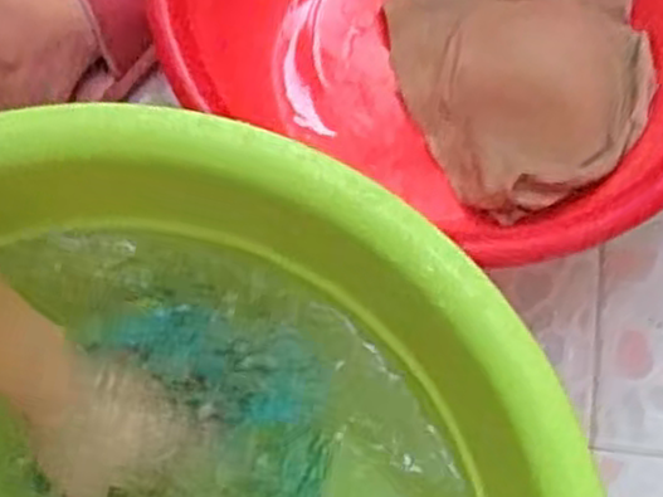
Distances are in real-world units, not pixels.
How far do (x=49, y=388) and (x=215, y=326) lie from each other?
97 millimetres

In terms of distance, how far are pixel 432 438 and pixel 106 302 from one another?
20.1cm

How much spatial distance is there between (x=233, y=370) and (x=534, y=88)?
30.2 cm

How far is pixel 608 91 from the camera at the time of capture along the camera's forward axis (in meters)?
0.656

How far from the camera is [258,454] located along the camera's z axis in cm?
50.2

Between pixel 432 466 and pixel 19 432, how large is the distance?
0.223m

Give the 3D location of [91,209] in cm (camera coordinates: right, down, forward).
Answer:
(-13.2, -2.0, 50.9)

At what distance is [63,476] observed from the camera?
0.481 m

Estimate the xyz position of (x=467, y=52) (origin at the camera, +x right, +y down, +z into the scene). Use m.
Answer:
(0.092, -0.133, 0.670)

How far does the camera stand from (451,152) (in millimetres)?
702

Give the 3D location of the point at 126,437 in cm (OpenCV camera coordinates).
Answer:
(-11.2, 10.3, 49.4)

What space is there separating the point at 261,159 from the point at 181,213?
6.1 cm

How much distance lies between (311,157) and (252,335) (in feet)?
0.348

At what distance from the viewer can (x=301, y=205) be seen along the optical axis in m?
0.489

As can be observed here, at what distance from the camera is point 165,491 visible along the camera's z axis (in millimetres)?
492

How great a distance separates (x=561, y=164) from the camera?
656 millimetres

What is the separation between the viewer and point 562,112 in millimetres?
658

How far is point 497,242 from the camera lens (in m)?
0.550
